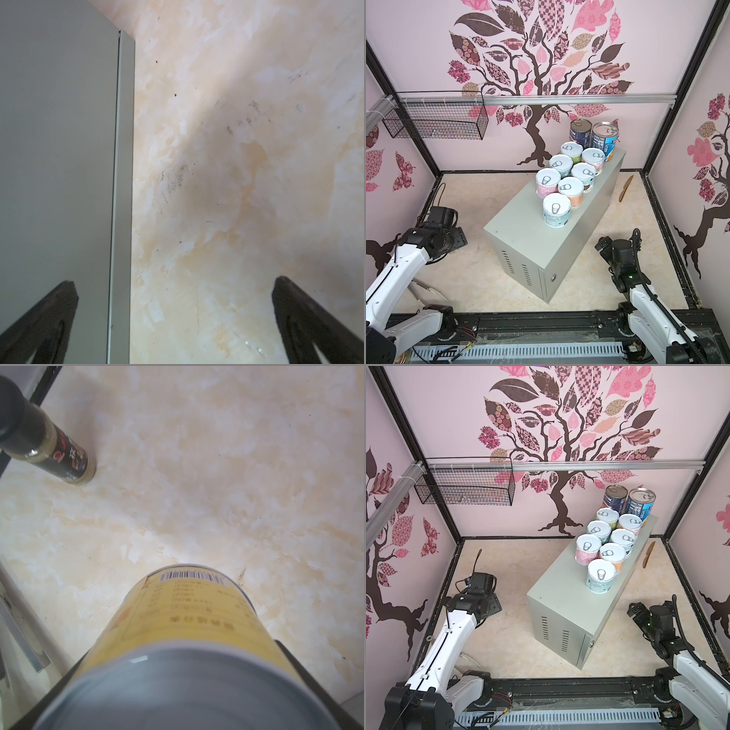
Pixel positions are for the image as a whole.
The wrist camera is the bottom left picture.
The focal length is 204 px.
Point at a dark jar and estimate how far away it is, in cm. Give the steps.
Position in the image: (27, 429)
Edges: (13, 458), (39, 407)
Size in the image = sqrt((39 - 13)**2 + (458 - 407)**2) = 57 px
Physical size ~ 3.9 cm
Depth = focal length * physical size / size in the image = 204 * 3.9 / 57 = 14.0 cm
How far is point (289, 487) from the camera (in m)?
0.23
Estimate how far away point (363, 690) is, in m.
0.23
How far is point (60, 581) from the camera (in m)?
0.23
